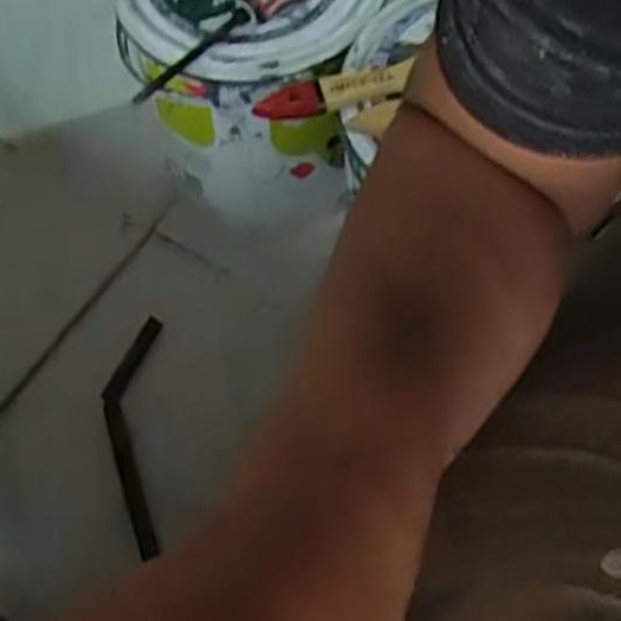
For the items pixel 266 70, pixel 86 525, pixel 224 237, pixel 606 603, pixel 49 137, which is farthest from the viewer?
pixel 49 137

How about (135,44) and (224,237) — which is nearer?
(135,44)

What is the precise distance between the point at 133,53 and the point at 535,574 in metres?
0.465

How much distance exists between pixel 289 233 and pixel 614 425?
41.5cm

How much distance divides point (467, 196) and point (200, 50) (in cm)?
29.5

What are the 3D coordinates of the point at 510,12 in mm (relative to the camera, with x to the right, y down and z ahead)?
(65, -97, 311)

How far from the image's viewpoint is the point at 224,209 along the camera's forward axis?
0.729 meters

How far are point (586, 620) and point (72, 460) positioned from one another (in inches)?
18.22

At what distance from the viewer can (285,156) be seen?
2.218 feet

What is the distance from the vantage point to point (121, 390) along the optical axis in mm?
698

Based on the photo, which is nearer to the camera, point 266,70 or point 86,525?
point 266,70

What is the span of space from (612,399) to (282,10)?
34.7cm

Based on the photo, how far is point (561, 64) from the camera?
1.032ft

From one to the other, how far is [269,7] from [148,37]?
0.079 m

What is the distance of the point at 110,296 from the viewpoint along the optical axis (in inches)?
29.06

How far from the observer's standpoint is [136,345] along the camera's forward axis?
0.716 m

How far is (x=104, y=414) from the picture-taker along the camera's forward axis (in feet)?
2.261

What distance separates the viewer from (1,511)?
656 millimetres

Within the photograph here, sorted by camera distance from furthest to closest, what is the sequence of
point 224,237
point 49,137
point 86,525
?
point 49,137, point 224,237, point 86,525

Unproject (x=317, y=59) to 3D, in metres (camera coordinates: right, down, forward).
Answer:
(0.004, -0.159, 0.603)

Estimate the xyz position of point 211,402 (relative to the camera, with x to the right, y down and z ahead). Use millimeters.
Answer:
(-74, 68, 696)

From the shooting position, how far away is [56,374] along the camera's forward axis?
2.305ft
